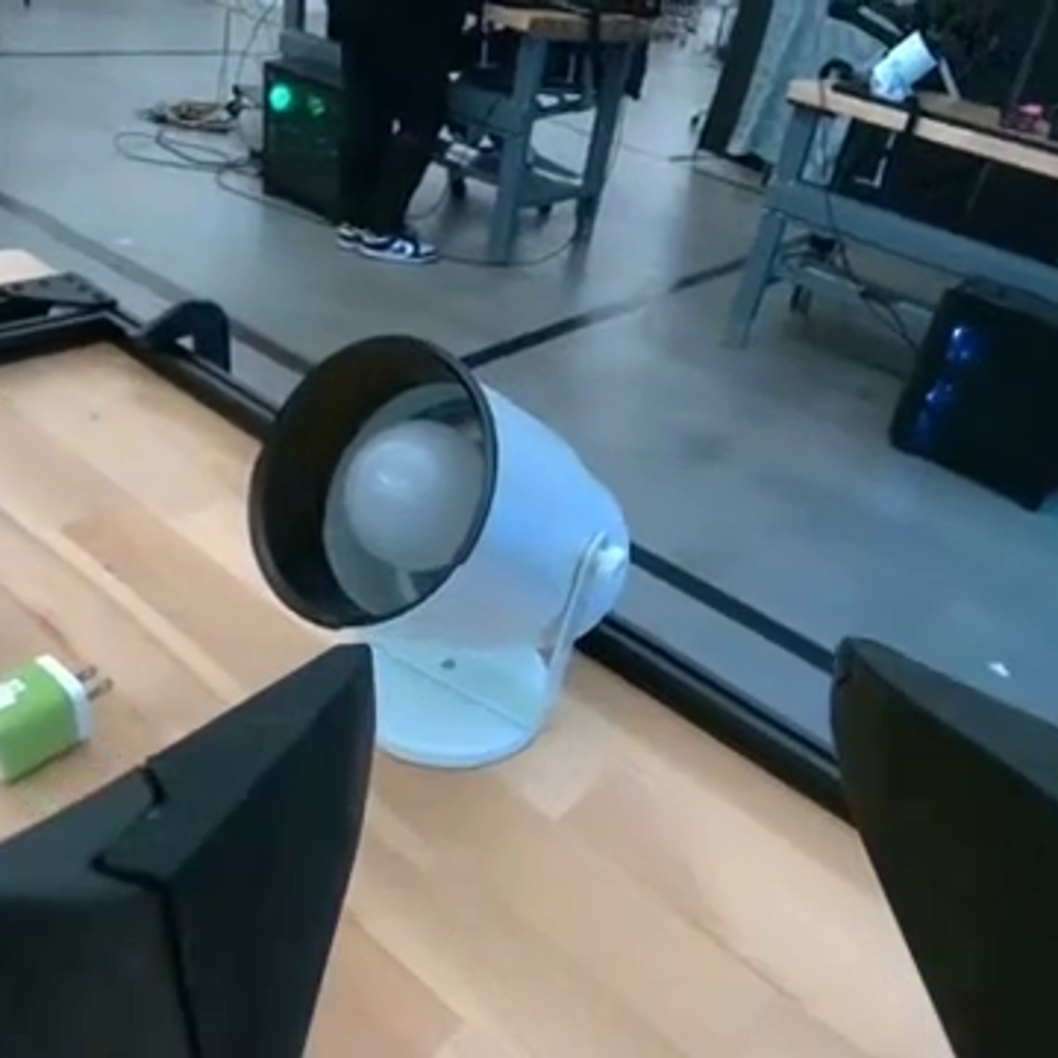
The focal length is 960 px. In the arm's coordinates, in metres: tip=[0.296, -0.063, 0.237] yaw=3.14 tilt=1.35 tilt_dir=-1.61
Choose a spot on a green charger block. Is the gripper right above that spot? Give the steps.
Green charger block: pixel (30, 709)
Where the gripper would land: below the picture
Error right in the picture ≈ -0.175 m
Error up in the picture ≈ 0.194 m
Picture right, in the arm's axes = (cos(yaw), sin(yaw)) = (cos(3.14), sin(3.14)) = (-1.000, 0.002)
Picture up, in the arm's axes = (-sin(yaw), cos(yaw)) = (-0.002, -1.000)
Move = error right × picture right + error up × picture up = -0.175 × (-1.000, 0.002) + 0.194 × (-0.002, -1.000) = (0.175, -0.194) m
Goal = tip + move = (0.296, -0.063) + (0.175, -0.194) = (0.471, -0.257) m
Length of the move = √(0.175² + (-0.194)²) = 0.261 m
Lined up (within 0.02 m)? 0.261 ≥ 0.02, so no
